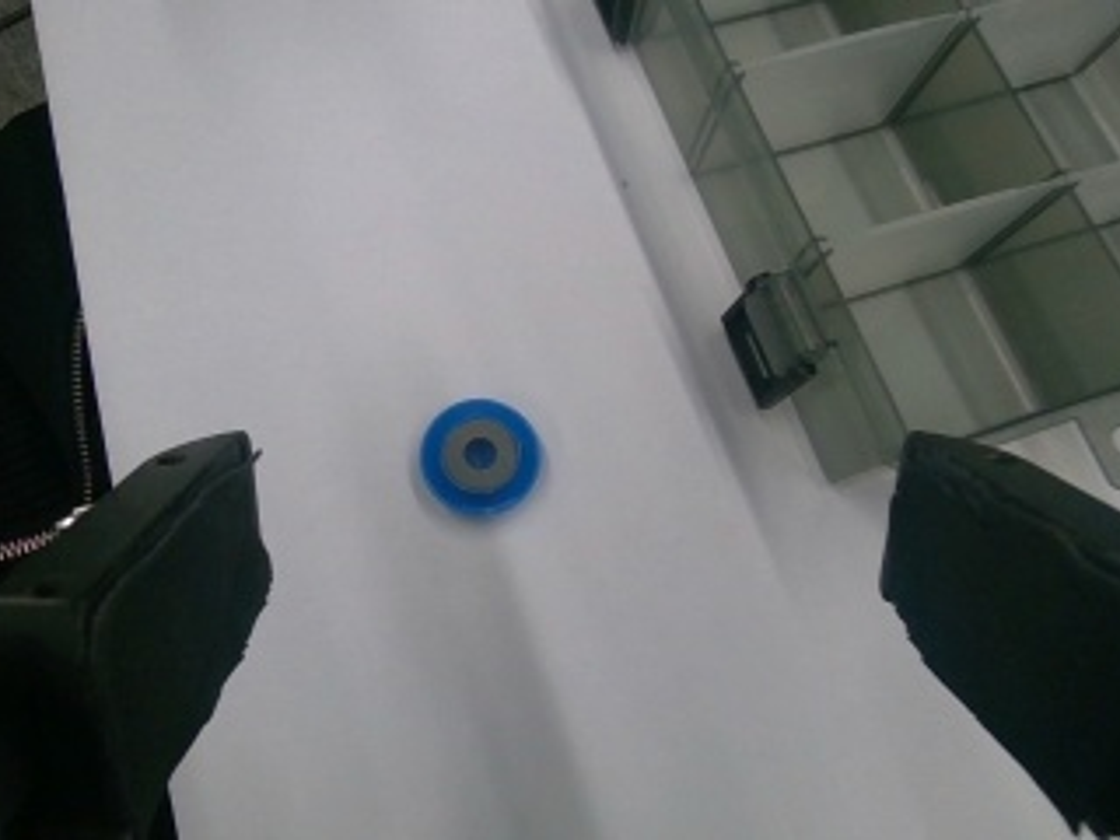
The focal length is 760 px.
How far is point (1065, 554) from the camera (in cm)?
6.5
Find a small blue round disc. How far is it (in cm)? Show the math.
Pixel: (481, 446)
Edges: (421, 458), (540, 458)
Span in the image = 540 − 421 = 119 px
True span ≈ 2.9 cm
Distance from the camera = focal length × true span / span in the image = 760 × 2.9 / 119 = 18.5 cm
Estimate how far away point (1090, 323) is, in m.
0.177
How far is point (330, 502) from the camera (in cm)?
18.8
